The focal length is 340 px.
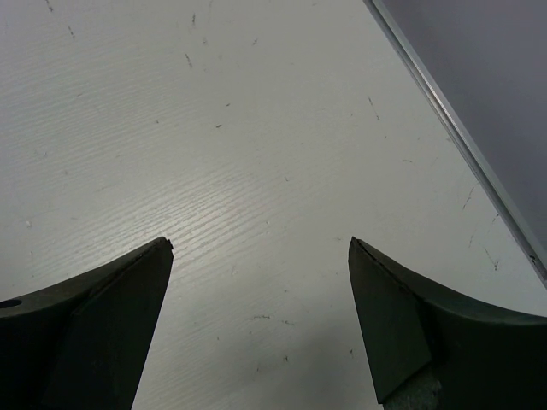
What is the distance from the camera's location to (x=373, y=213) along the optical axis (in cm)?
28.7

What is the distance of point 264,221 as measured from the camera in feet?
0.90

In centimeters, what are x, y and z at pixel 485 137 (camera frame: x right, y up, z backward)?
(21.5, 7.4, -33.6)

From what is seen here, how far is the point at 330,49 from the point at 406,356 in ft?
0.99

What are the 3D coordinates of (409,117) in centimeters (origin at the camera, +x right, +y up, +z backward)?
(12.7, 8.7, -31.2)

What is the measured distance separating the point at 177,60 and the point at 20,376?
0.947 ft

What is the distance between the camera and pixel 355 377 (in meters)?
0.26

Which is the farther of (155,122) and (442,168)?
(442,168)

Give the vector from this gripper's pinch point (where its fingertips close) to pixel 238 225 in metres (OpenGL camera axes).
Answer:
(-0.022, 0.004, -0.121)

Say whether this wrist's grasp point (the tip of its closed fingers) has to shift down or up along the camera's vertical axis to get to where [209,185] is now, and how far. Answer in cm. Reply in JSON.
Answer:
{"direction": "up", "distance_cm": 3.6}

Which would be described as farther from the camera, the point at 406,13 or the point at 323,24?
the point at 406,13

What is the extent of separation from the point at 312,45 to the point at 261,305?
24.2 cm

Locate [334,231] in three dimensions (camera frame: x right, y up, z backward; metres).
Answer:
(0.051, -0.018, -0.279)

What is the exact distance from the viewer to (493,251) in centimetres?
29.2

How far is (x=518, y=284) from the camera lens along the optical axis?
0.29 meters

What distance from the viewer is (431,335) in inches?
2.88

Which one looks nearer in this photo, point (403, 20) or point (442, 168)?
point (442, 168)

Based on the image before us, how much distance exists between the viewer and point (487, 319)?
6.2cm

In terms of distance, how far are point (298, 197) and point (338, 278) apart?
0.241ft

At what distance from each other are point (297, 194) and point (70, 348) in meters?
0.22

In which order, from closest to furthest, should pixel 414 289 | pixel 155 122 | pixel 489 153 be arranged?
pixel 414 289, pixel 155 122, pixel 489 153

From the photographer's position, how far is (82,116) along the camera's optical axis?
27.5 centimetres

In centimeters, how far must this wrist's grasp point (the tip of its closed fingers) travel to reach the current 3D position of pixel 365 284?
4.9

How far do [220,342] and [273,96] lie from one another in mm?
210

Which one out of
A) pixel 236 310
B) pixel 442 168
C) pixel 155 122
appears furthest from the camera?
pixel 442 168

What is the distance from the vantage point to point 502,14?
0.923ft

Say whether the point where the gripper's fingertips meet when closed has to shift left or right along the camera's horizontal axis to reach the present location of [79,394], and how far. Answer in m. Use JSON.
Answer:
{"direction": "left", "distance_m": 0.041}
